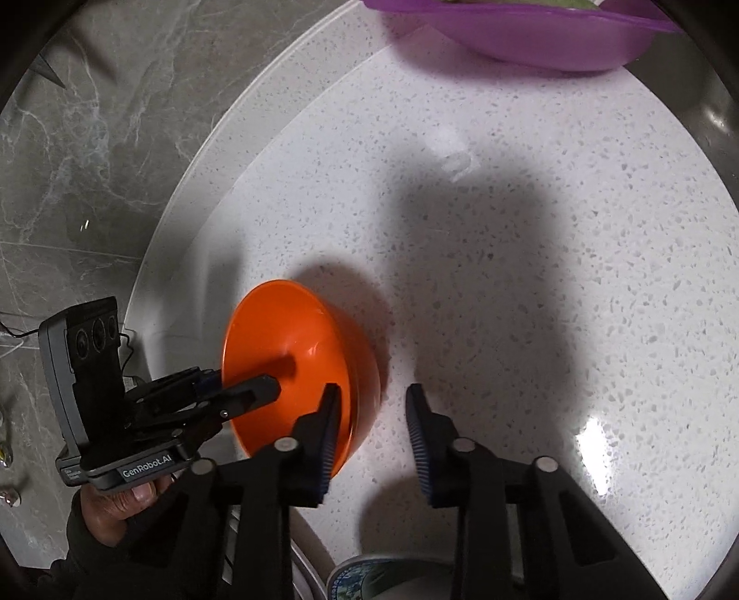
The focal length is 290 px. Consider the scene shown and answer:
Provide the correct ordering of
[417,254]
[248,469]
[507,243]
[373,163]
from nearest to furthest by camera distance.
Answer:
[248,469] < [507,243] < [417,254] < [373,163]

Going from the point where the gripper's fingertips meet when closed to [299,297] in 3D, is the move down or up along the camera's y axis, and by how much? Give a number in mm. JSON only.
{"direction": "up", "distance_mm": 49}

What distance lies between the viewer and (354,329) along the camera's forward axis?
0.459ft

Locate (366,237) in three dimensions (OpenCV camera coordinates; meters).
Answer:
(-0.002, -0.053, 0.176)

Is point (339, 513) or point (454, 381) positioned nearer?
point (454, 381)

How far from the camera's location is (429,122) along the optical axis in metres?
0.15

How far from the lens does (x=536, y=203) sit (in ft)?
0.39

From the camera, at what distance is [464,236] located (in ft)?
0.46

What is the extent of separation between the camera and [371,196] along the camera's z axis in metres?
0.18

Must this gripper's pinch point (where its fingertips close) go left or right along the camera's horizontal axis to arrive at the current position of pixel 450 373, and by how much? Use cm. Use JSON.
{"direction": "right", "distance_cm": 4.1}

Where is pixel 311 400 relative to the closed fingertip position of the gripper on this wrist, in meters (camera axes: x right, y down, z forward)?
(-0.039, 0.017, 0.048)

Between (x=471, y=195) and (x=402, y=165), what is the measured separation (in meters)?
0.05

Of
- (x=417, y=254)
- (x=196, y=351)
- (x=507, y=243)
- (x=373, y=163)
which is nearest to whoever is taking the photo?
(x=507, y=243)

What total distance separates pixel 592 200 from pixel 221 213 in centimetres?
36.5

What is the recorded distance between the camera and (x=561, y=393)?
0.11m

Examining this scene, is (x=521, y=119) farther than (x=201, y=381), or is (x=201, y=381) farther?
(x=201, y=381)

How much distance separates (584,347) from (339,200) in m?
0.18

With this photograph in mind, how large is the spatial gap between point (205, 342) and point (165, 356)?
204mm

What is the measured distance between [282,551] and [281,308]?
0.14 metres

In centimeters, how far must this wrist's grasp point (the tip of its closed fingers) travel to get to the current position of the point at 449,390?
4.2

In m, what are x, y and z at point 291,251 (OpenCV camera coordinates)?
(-0.063, -0.055, 0.217)

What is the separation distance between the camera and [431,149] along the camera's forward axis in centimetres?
15.2

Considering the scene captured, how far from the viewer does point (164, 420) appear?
11.5 cm

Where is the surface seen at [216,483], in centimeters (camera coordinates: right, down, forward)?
(-4.3, 4.7, 6.2)

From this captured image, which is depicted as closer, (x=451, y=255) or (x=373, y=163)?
(x=451, y=255)

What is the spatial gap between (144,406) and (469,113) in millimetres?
271

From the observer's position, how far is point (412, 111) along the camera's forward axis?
6.27 inches
